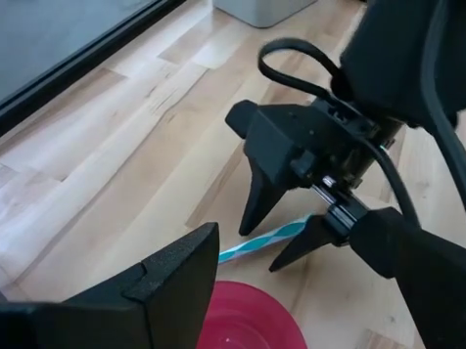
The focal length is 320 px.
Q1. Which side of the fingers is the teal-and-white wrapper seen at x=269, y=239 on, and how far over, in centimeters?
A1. Left: 1.6 centimeters

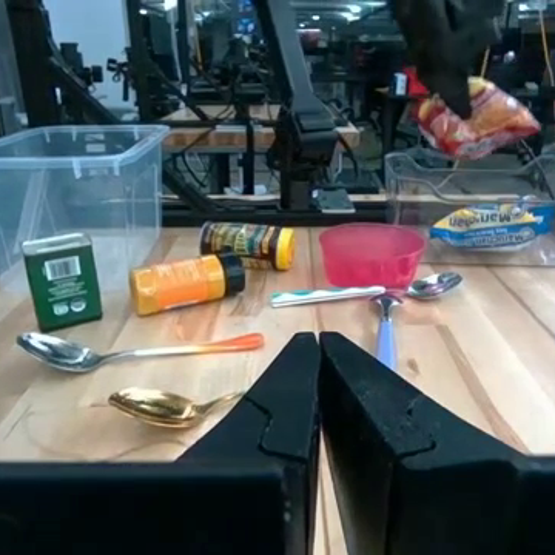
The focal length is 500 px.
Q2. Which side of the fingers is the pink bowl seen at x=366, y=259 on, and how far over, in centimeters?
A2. Right: 7.6 centimeters

